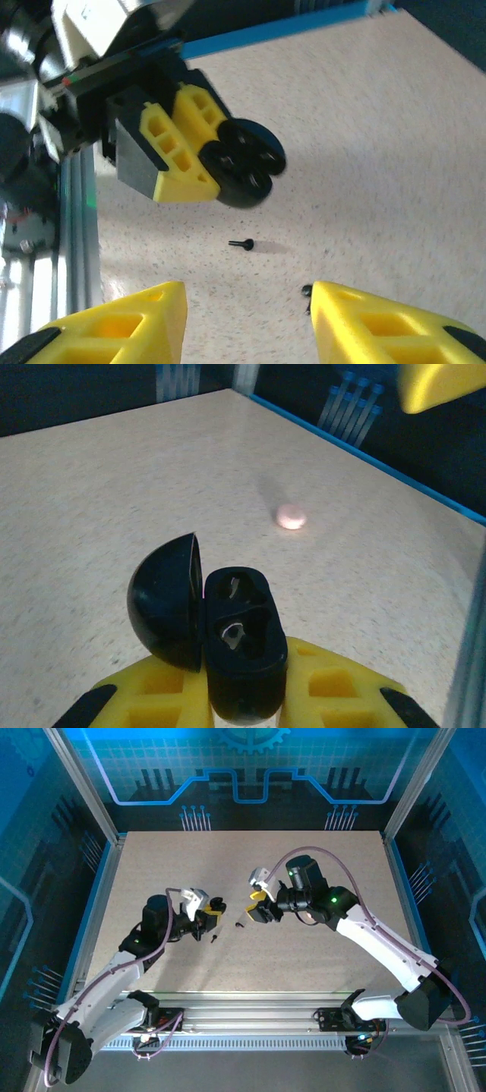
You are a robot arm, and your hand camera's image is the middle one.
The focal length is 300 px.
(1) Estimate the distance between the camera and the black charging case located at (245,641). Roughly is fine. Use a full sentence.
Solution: In this image, the depth of the black charging case located at (245,641) is roughly 78 millimetres.
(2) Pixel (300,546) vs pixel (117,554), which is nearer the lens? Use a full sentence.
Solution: Comparing pixel (300,546) with pixel (117,554), the nearer to the camera is pixel (117,554).
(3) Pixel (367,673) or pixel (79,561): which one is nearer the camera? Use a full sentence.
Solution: Of pixel (367,673) and pixel (79,561), the lower depth value goes to pixel (367,673).
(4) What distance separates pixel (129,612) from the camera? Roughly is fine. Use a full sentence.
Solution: The camera is separated from pixel (129,612) by 67 millimetres.
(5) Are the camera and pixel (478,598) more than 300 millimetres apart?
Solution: yes
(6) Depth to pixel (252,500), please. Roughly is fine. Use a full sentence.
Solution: Pixel (252,500) is at a depth of 490 millimetres.
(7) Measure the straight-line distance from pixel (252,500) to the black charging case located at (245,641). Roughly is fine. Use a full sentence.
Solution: Pixel (252,500) and the black charging case located at (245,641) are 424 millimetres apart.
